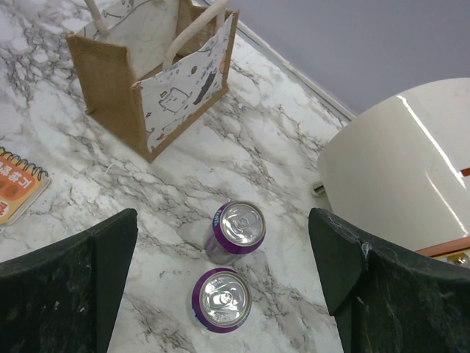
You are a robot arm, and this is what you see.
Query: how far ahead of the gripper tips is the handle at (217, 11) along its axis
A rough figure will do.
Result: About 25 centimetres.
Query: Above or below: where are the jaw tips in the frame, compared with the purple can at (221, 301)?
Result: Above.
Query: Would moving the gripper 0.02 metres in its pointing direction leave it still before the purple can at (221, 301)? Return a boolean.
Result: False
